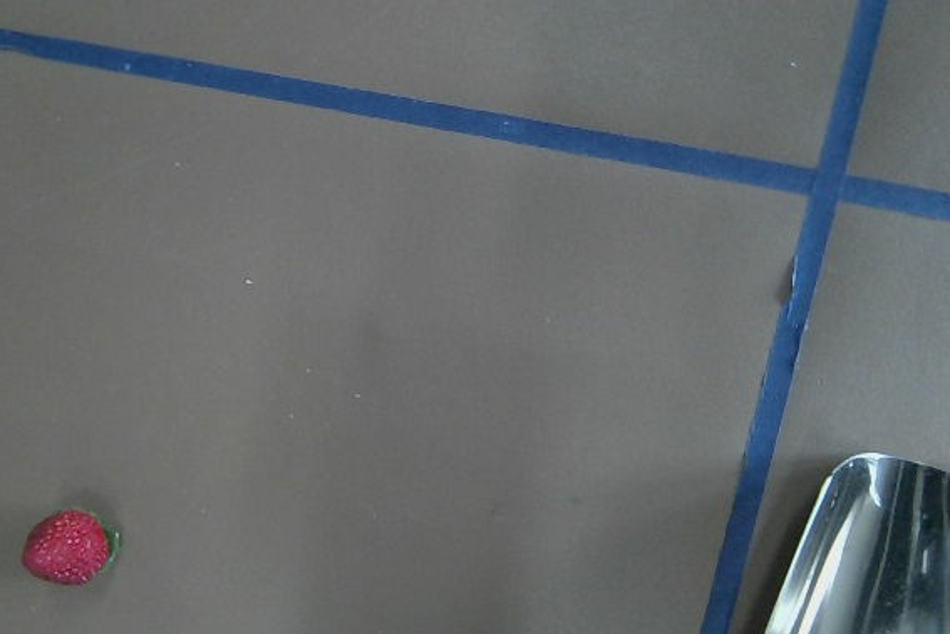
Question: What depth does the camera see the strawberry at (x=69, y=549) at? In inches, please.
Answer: Looking through the camera, the strawberry at (x=69, y=549) is about 12.4 in away.

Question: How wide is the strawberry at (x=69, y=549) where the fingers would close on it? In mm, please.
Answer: The strawberry at (x=69, y=549) is roughly 32 mm across.

